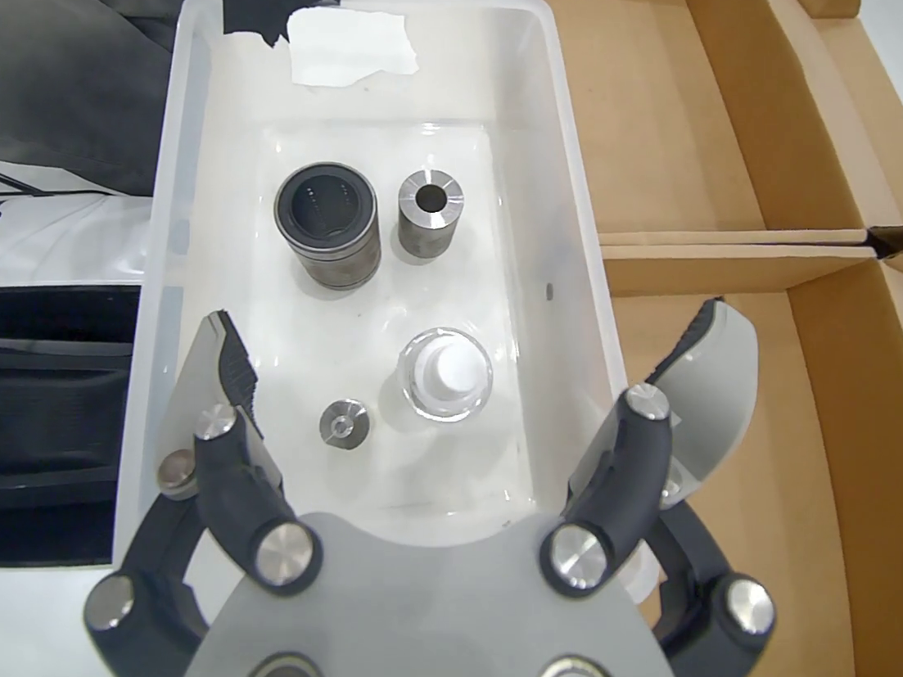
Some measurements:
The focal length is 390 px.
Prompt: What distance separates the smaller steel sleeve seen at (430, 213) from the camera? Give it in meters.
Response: 0.224 meters

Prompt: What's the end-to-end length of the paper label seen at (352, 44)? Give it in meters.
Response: 0.071 meters

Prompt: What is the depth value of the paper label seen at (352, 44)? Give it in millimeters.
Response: 230 millimeters

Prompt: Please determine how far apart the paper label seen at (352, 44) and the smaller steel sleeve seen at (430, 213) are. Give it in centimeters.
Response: 11.3 centimeters

